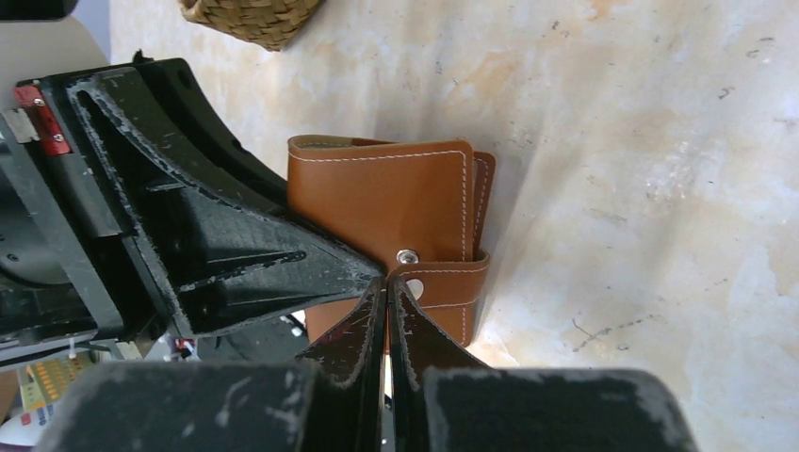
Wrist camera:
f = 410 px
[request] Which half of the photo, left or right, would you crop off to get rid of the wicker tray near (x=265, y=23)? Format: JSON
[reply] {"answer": "left"}
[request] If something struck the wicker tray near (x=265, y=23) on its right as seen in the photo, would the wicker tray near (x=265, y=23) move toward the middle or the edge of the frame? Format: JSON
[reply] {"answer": "the edge"}
